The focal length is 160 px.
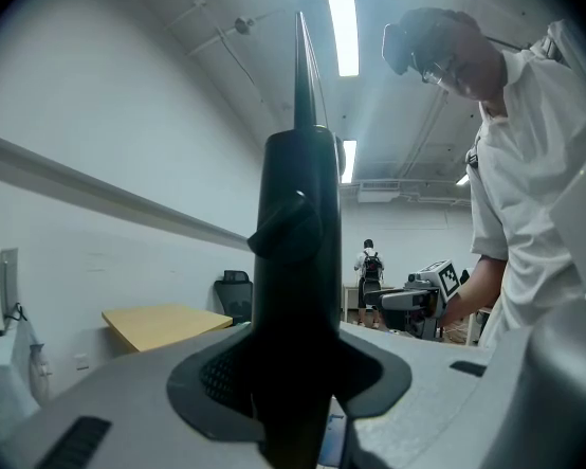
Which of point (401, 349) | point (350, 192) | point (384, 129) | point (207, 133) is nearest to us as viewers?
point (401, 349)

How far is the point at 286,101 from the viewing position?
6.650ft

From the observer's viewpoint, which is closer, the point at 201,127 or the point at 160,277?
the point at 160,277

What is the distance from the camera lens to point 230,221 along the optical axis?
1963 millimetres

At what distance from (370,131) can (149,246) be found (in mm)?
3669

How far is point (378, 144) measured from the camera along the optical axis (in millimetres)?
2904

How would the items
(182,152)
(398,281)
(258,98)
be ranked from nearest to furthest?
1. (182,152)
2. (258,98)
3. (398,281)

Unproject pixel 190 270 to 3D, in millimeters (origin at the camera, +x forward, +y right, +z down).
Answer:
(1381, -1007, 346)

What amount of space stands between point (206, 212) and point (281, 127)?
2.024 metres

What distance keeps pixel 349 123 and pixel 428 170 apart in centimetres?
298.6

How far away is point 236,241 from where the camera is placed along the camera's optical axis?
2.141 m

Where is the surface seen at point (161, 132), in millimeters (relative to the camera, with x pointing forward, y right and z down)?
(980, -1083, -874)

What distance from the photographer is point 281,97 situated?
6.452 ft

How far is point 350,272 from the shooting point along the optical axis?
4.252 m

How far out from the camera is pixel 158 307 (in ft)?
3.044

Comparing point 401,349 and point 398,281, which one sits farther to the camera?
point 398,281

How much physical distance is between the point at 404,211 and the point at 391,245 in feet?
3.624

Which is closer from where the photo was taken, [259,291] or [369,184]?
[259,291]

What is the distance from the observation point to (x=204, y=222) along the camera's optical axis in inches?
60.55

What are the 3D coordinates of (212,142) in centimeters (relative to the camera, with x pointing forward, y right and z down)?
(160.4, -92.4, -108.4)

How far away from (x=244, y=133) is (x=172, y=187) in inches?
64.25

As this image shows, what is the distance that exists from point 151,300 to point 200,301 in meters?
0.561

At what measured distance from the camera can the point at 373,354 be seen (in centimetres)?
6.1
